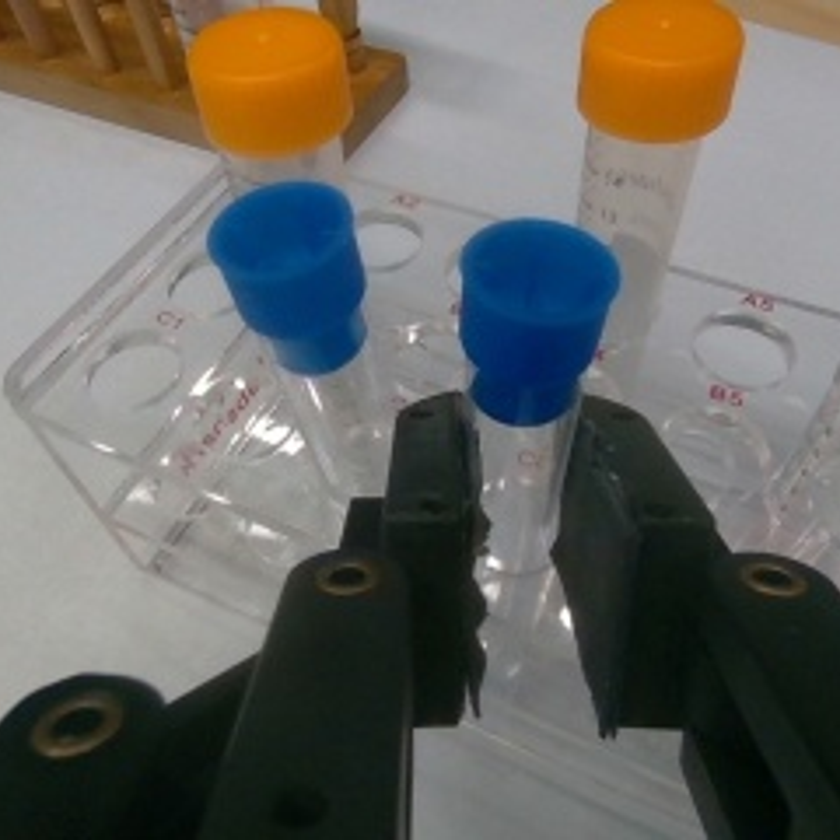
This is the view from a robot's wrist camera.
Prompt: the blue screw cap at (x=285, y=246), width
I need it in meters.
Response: 0.014 meters.

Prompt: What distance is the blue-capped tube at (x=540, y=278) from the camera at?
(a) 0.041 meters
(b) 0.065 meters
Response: b

